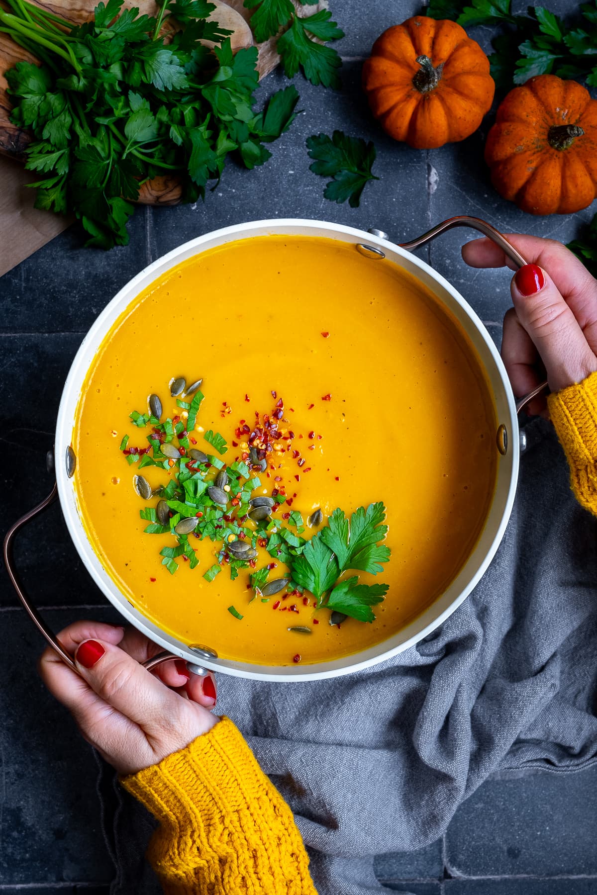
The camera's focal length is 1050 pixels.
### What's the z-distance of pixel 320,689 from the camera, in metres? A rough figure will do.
Close to 0.69 metres.

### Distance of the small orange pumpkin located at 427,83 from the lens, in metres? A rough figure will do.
Estimated at 0.67 metres.

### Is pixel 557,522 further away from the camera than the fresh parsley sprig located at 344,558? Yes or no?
yes

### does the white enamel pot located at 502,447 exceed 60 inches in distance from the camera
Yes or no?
no

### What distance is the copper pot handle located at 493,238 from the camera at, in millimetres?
Roughly 600 millimetres from the viewpoint.

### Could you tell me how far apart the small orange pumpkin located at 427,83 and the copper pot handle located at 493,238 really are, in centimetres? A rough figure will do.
approx 14 centimetres

